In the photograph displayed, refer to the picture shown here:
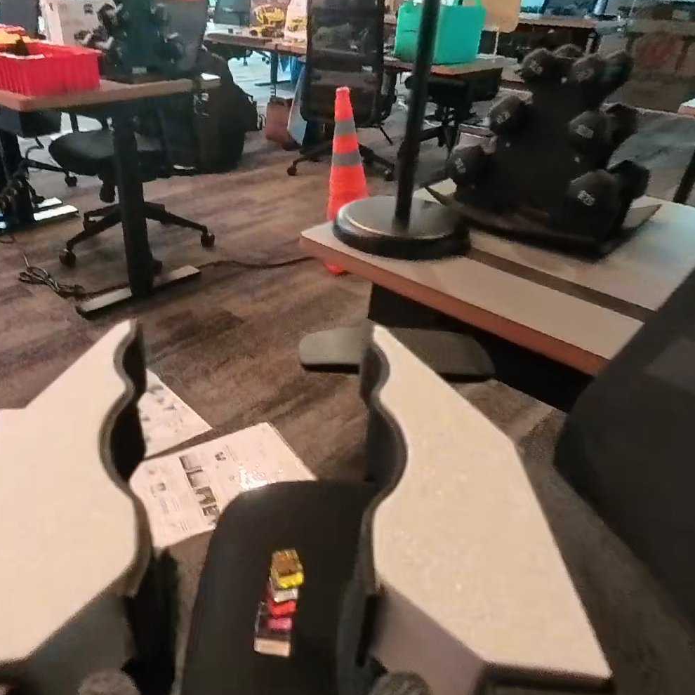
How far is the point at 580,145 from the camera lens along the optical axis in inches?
42.20

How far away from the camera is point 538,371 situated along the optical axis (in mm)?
907

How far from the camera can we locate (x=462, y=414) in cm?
10.6

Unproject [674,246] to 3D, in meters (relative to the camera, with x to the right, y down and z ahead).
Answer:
(0.572, -0.175, 1.150)

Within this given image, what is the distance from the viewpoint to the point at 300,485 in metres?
0.84

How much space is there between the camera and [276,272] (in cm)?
253.2

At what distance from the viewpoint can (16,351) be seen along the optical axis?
5.918 feet

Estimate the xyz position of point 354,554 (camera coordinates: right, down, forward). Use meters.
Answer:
(0.001, 0.281, 0.750)

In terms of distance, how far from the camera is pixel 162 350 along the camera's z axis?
1915mm

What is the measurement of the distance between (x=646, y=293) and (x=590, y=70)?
370 mm

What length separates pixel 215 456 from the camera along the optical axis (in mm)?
1496
